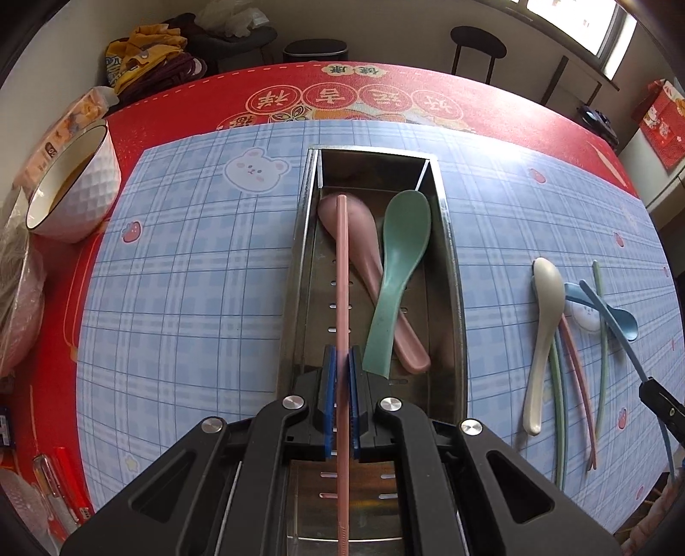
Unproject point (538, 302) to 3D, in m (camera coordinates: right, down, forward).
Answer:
(0.165, 0.015, 0.175)

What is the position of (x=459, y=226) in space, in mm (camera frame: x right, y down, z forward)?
(99, -48, 199)

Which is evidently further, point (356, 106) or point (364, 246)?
point (356, 106)

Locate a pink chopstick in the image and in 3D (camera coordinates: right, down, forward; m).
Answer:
[341, 274], at (0.001, -0.005, 0.131)

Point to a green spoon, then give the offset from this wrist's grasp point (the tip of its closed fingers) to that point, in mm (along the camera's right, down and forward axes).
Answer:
[400, 257], offset (40, -53, 41)

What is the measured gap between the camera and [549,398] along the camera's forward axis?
0.146 meters

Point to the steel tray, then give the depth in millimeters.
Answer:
[450, 265], 141 millimeters

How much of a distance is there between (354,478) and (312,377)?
0.094 metres

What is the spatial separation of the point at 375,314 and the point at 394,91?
0.312 meters

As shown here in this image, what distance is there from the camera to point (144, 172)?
0.222 metres

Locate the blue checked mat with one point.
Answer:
[193, 278]

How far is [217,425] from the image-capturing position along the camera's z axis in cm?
6.5

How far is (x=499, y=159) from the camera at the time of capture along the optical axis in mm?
239

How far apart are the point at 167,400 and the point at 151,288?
0.089m

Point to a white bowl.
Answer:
(77, 197)

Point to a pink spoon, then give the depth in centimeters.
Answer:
(364, 240), 17.3 centimeters

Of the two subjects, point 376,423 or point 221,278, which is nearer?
point 376,423

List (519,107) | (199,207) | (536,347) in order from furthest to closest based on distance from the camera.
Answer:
(519,107) > (199,207) > (536,347)

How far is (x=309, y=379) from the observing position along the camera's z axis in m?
0.094

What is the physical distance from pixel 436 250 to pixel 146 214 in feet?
0.844

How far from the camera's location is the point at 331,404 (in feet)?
0.269

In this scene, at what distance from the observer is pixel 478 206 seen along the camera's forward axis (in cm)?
20.9

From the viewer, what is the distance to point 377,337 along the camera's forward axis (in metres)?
0.148
